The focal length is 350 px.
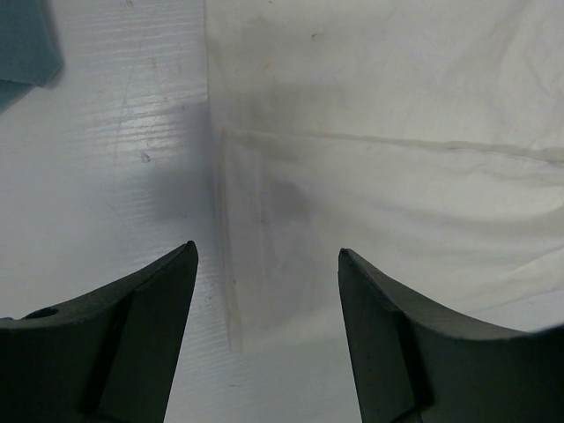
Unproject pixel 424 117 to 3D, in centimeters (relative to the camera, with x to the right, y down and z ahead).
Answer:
(9.6, -6.4, 23.0)

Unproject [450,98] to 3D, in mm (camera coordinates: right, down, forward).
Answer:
(115, -78, 231)

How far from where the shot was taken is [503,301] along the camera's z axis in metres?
0.280

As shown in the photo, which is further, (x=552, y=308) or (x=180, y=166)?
(x=552, y=308)

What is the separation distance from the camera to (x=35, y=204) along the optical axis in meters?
0.191

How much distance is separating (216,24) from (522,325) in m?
0.335

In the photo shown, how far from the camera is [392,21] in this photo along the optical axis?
0.692 feet

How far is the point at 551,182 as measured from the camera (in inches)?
10.44

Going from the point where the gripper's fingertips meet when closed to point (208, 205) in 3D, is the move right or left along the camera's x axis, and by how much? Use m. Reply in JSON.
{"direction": "left", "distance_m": 0.038}

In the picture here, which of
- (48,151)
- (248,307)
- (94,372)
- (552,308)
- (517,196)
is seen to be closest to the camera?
(94,372)

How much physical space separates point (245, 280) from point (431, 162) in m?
0.151

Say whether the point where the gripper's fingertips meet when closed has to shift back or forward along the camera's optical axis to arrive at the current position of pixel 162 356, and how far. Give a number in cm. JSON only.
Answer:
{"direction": "back", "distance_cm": 4.0}

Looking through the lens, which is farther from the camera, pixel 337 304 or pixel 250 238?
pixel 337 304

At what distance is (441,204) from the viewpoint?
24.8 cm

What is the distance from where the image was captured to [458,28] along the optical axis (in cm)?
22.1

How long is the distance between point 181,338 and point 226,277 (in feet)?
0.312

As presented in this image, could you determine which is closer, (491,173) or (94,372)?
(94,372)

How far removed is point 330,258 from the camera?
0.238 metres

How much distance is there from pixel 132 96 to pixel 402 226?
0.628 ft

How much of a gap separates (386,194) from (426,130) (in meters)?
0.051

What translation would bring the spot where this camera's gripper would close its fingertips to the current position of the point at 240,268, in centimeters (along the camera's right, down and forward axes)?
(-2.1, 1.8, 7.6)

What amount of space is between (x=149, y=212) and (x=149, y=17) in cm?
10.7

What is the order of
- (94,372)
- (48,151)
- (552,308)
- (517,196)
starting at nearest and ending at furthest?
(94,372), (48,151), (517,196), (552,308)

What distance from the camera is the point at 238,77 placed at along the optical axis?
0.199 meters

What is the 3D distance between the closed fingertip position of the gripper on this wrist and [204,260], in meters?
0.083

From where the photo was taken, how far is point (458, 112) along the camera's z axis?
23.5 cm

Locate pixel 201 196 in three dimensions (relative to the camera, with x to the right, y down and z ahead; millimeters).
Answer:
(-48, -10, 210)
